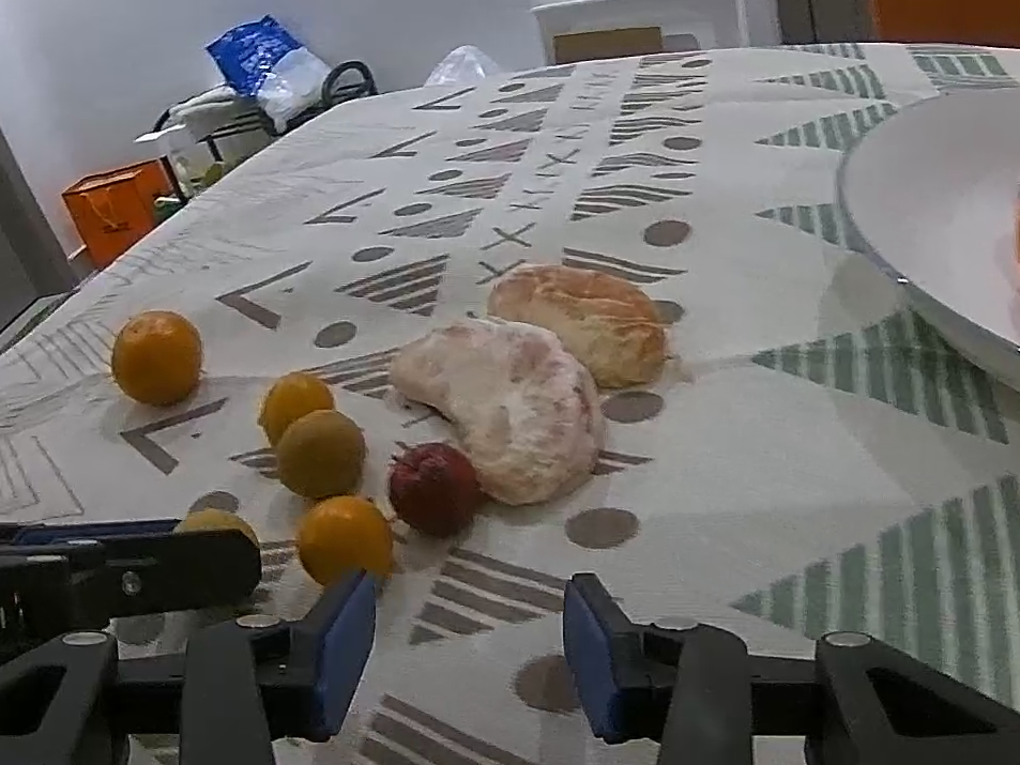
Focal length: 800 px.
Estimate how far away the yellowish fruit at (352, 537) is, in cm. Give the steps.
Physical size: about 2.5 cm
Endpoints: (297, 545), (391, 532)
Size in the image = sqrt((391 - 297)^2 + (545 - 532)^2) = 95 px
Distance = focal length * physical size / size in the image = 800 * 2.5 / 95 = 21.1 cm
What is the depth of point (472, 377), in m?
0.248
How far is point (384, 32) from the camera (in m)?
1.844
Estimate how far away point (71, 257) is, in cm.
266.3
